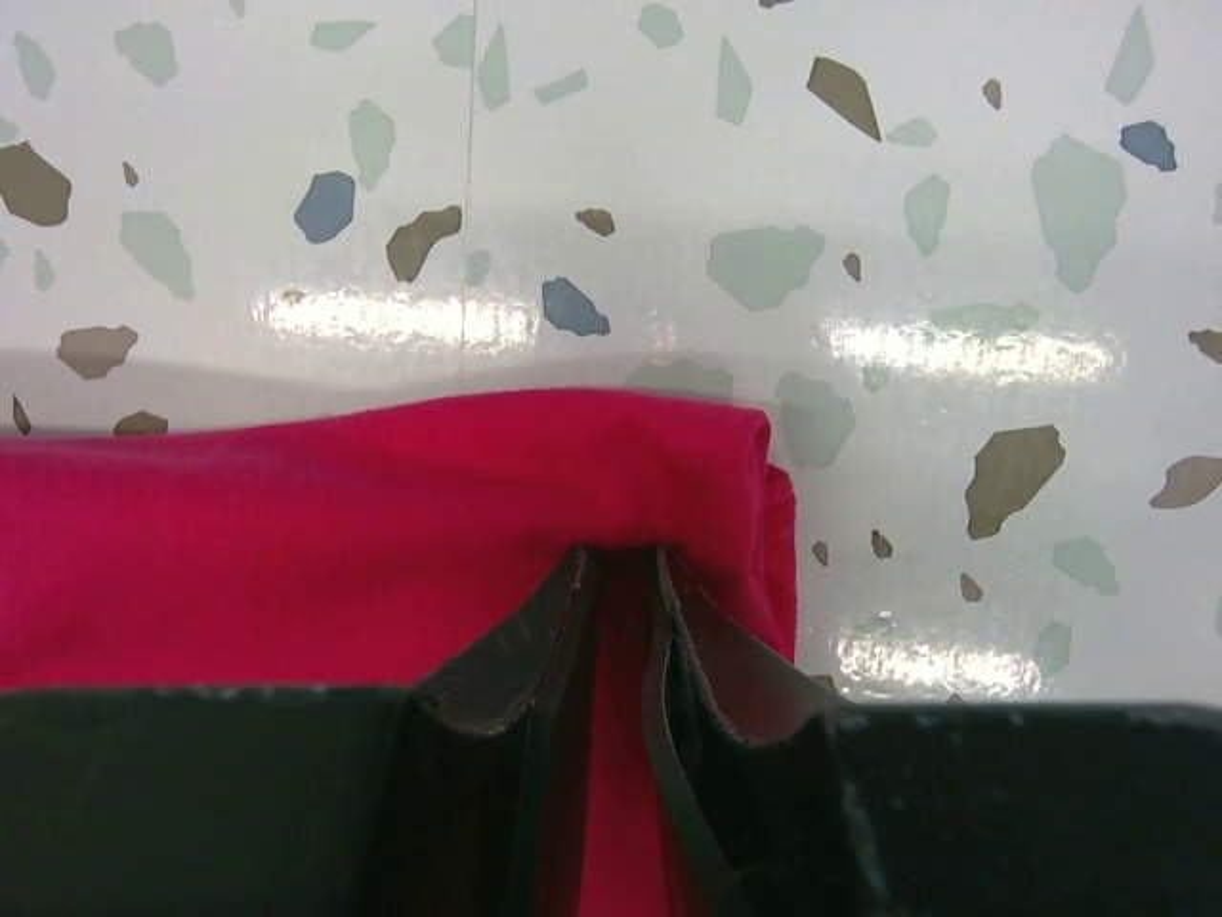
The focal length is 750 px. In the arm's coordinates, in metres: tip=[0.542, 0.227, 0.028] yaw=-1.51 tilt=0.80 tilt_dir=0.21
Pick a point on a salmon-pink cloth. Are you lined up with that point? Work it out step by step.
Salmon-pink cloth: at (337, 549)
Going straight down, the gripper lands at: (626, 551)
Error right in the image ≈ -0.069 m
Error up in the image ≈ -0.003 m
Image right, in the arm's axes = (cos(yaw), sin(yaw)) = (cos(-1.51), sin(-1.51)) = (0.061, -0.998)
Image up, in the arm's axes = (-sin(yaw), cos(yaw)) = (0.998, 0.061)
Move = error right * image right + error up * image up = -0.069 * (0.061, -0.998) + (-0.003) * (0.998, 0.061) = (-0.007, 0.069) m
New position = tip + move = (0.542, 0.227) + (-0.007, 0.069) = (0.535, 0.296) m
Distance to move = sqrt((-0.007)^2 + 0.069^2) = 0.069 m
Lined up (within 0.02 m)? 0.069 >= 0.02, so no
